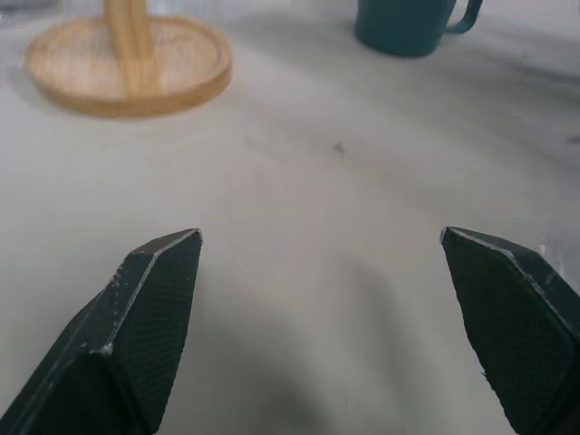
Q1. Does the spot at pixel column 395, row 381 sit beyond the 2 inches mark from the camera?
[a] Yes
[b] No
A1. [a]

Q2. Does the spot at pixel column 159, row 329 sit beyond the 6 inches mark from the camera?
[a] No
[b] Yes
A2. [a]

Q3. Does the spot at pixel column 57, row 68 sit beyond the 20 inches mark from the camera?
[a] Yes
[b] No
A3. [b]

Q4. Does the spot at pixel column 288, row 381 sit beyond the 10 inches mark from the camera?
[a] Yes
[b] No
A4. [b]

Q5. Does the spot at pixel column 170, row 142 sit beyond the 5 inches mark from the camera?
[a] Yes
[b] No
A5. [a]

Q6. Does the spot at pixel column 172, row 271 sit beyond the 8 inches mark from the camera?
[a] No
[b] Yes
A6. [a]

